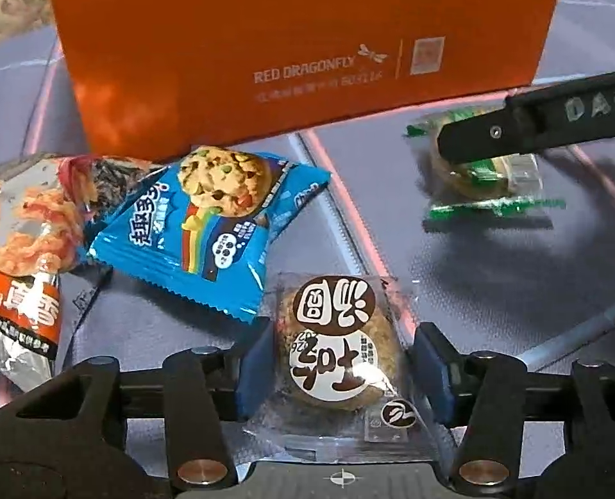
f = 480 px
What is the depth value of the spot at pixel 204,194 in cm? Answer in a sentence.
From the look of it, the spot at pixel 204,194 is 18.3 cm from the camera.
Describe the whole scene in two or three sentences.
Several packaged snacks lie on a greyish-purple cloth with pink and pale blue lines, in front of a large box with printed lettering. A black gripper reaches in from the bottom of the photo, with its jaws on either side of a round snack in a clear wrapper. Another dark piece of equipment sticks in from the right, partly covering a packet with green edges.
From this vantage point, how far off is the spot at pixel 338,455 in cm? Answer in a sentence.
Along the camera's viewing axis, the spot at pixel 338,455 is 12.5 cm out.
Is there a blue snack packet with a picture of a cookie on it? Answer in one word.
Yes
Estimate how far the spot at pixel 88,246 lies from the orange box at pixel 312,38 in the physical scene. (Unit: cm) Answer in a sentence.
A string stretched from the orange box at pixel 312,38 to the spot at pixel 88,246 would measure 13.9 cm.
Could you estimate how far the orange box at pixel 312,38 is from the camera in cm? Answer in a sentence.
The camera is separated from the orange box at pixel 312,38 by 21.3 cm.
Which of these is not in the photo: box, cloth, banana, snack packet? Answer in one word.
Banana
